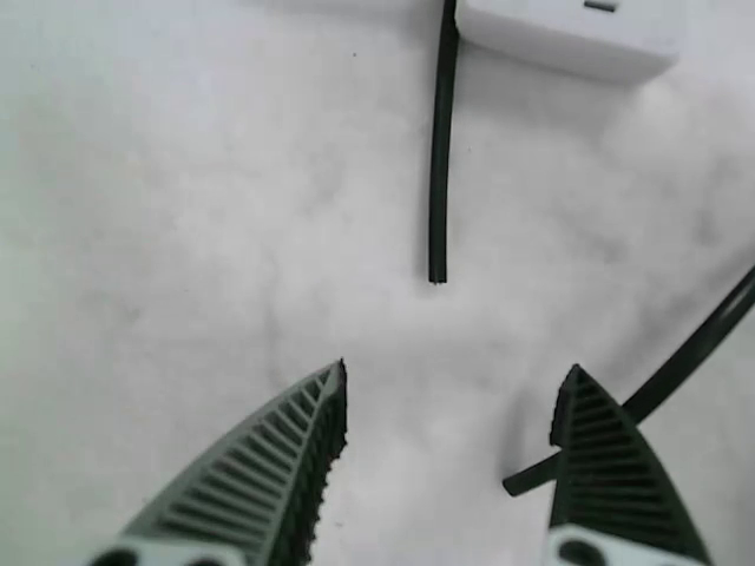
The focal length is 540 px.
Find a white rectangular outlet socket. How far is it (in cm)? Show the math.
Position in the image: (611, 40)
Endpoints: (473, 41), (682, 41)
Size in the image = 682 - 473 = 209 px
Actual size: about 4.3 cm
Distance = focal length * actual size / size in the image = 540 * 4.3 / 209 = 11.1 cm
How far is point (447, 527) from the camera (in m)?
0.136
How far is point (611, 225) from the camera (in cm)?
12.2
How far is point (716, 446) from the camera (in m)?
0.127
